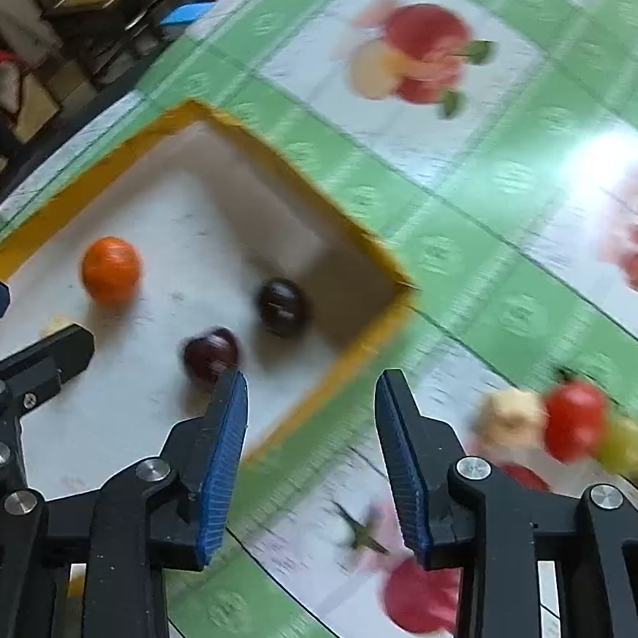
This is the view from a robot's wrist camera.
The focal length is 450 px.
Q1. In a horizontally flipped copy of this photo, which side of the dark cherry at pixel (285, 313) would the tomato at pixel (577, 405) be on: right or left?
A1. left

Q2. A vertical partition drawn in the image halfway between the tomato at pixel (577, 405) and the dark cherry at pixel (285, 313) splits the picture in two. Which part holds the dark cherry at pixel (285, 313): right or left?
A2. left

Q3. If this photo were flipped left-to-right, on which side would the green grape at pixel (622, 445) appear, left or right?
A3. left

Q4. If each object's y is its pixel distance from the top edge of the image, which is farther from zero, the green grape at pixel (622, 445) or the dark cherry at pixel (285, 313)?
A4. the green grape

